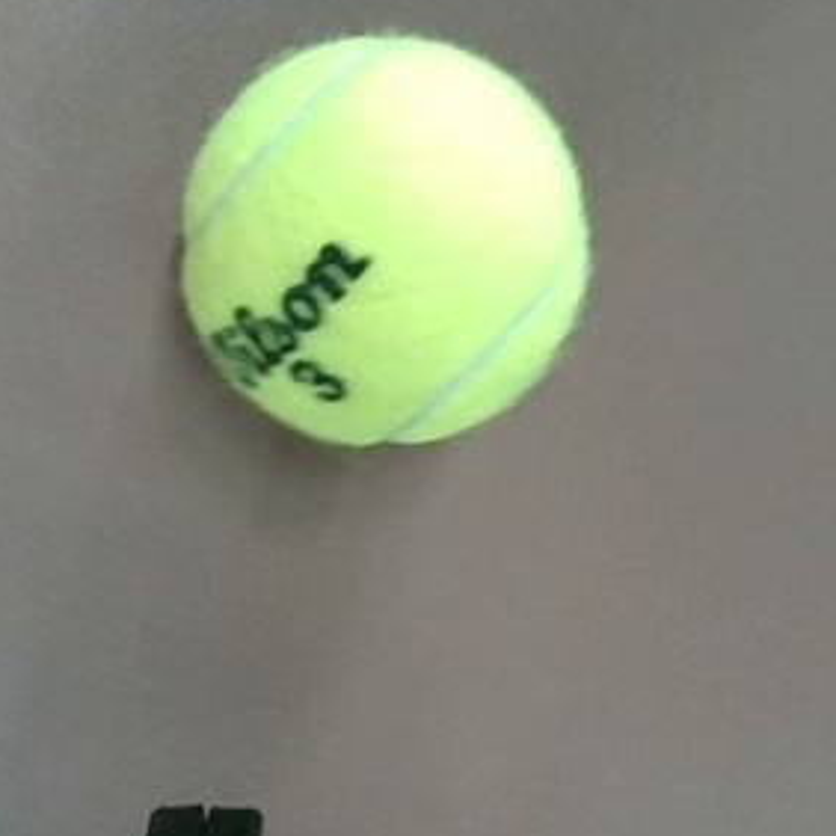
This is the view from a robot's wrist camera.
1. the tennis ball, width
Approximately 64 mm.
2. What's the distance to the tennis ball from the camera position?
Approximately 165 mm.
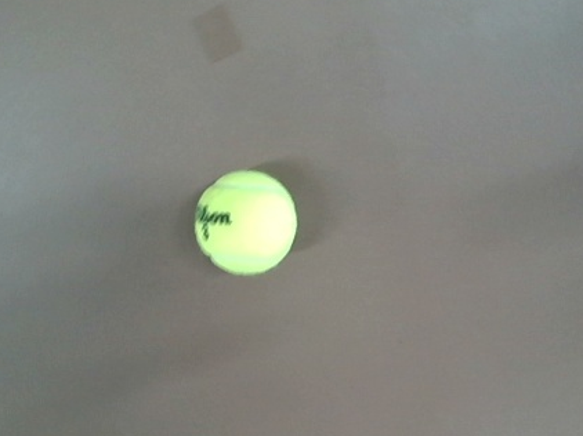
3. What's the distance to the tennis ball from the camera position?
Approximately 331 mm.
